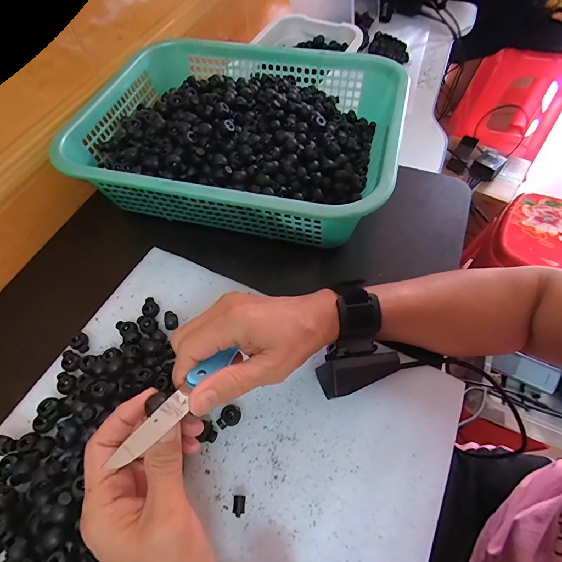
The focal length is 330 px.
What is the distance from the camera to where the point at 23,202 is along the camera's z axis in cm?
40.5

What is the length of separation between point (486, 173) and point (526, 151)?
782 millimetres

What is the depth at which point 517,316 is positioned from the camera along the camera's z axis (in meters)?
0.294

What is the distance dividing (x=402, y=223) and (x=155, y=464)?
1.253 feet

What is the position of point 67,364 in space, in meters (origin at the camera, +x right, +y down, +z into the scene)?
(-0.213, 0.084, 0.332)

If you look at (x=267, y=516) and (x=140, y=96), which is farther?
(x=140, y=96)

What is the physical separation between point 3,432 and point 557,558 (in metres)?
0.453

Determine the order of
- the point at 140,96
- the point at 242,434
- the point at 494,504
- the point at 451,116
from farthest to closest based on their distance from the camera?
the point at 451,116 > the point at 140,96 > the point at 494,504 > the point at 242,434

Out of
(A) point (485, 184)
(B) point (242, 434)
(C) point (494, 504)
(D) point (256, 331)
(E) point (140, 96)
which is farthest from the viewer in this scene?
(A) point (485, 184)

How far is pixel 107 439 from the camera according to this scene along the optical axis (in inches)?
8.39

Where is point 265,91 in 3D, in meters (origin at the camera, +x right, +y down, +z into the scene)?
(-0.020, -0.246, 0.433)

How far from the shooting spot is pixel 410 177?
474mm

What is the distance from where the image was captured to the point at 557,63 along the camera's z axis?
1281 mm

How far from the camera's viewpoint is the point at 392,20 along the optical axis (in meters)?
0.954

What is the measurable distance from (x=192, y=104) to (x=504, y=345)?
0.421 meters

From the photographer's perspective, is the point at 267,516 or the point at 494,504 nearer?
the point at 267,516

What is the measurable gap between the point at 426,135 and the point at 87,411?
2.619 feet

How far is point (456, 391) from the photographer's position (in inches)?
12.15

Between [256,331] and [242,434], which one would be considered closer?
[256,331]

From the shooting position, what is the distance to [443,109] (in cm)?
207.8

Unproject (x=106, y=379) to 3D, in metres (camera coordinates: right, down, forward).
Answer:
(-0.161, 0.091, 0.307)

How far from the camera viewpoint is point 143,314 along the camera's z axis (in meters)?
0.356

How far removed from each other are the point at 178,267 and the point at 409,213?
0.306 meters
